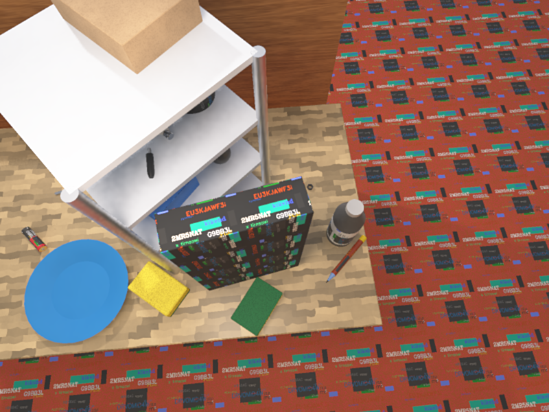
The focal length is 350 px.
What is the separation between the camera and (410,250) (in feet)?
5.03

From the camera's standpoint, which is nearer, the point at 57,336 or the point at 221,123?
the point at 221,123

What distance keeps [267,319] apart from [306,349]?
77.9cm

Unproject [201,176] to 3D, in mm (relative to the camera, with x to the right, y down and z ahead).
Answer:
(-139, -57, 663)

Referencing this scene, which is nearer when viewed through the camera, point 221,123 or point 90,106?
point 90,106

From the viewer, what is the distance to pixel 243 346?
139.4 cm

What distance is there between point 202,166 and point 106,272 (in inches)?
15.04

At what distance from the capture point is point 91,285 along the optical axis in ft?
2.38

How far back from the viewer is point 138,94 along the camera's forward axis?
0.41 metres

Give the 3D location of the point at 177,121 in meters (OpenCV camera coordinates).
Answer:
(-0.153, -0.134, 0.550)

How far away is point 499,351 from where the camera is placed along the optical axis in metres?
1.38

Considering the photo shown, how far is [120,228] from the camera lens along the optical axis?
1.504 ft

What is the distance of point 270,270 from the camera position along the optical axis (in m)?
0.71

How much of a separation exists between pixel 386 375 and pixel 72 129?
4.547 ft

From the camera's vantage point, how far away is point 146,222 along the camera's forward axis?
0.63 metres

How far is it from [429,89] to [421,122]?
22.1cm

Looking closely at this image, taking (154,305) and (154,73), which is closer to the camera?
(154,73)
